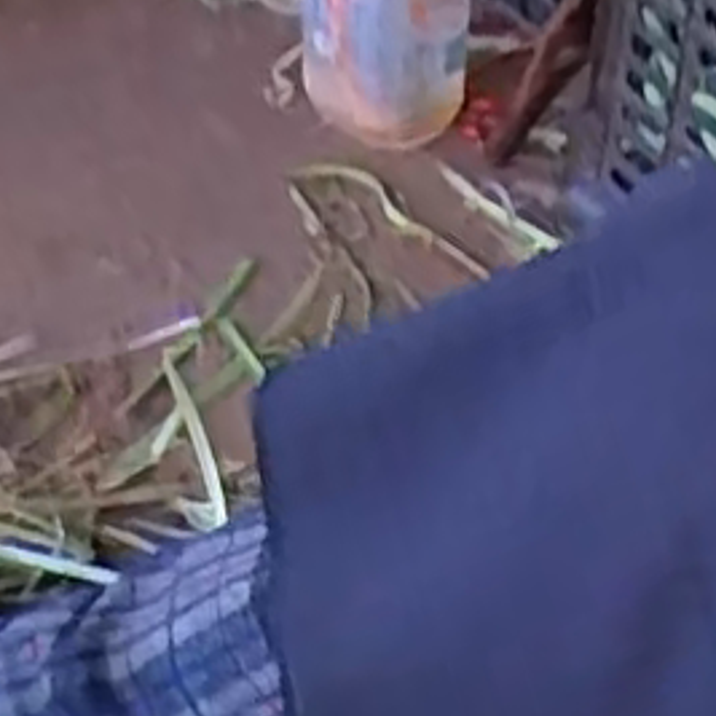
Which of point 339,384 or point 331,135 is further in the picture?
point 331,135

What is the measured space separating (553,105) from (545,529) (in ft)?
1.804

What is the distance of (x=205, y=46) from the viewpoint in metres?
1.061

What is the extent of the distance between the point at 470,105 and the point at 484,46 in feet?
0.136

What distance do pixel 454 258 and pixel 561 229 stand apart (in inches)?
3.83

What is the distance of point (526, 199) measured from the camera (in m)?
0.998

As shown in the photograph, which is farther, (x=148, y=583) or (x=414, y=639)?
(x=148, y=583)

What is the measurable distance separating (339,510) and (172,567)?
104 mm

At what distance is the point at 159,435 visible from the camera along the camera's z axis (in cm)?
80.9

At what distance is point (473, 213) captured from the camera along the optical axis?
972 mm

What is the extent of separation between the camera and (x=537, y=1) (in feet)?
3.651

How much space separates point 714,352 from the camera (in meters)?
0.428

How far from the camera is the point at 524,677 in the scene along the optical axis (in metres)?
0.481

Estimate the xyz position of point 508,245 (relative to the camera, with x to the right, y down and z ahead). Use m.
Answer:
(0.087, -0.064, 0.951)

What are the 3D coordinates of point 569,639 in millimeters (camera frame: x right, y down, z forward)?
(62, 82, 468)

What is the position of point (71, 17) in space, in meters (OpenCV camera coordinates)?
(-0.179, -0.211, 1.072)

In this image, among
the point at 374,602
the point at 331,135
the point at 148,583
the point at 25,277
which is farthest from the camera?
the point at 331,135

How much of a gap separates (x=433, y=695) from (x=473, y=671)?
0.061ft

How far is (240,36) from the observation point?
1.117 metres

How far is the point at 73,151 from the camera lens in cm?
95.7

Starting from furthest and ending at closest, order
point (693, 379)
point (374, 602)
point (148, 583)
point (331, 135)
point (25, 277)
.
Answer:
point (331, 135) → point (25, 277) → point (148, 583) → point (374, 602) → point (693, 379)

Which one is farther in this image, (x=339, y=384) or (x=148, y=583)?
(x=148, y=583)

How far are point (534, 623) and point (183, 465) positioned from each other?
0.353 m
